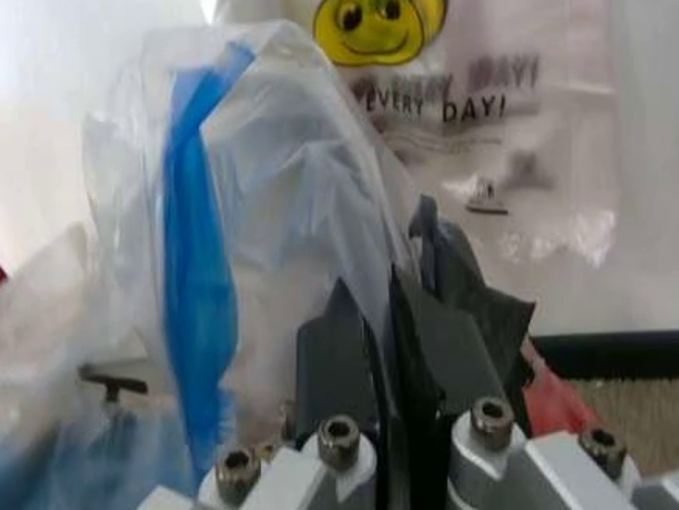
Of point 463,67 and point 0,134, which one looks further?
point 0,134

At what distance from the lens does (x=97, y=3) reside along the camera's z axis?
19.80 inches

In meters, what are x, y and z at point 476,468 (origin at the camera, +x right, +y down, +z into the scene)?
(0.024, 0.028, 0.087)

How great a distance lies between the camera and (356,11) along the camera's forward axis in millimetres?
420

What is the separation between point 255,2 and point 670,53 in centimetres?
29.6

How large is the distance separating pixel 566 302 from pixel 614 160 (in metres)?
0.189

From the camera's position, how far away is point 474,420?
90 mm

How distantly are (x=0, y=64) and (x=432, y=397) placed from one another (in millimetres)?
670

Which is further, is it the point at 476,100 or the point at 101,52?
the point at 101,52

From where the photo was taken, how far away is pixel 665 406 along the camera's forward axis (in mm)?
506

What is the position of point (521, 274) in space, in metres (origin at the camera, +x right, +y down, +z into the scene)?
(0.181, 0.015, 0.513)

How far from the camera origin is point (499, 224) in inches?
17.43

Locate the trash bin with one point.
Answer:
(549, 391)

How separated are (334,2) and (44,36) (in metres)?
0.343

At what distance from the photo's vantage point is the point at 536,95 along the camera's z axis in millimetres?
368

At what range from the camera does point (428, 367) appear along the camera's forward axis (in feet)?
0.340

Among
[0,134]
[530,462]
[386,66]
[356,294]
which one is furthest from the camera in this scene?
[0,134]

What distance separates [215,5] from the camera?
0.352 m
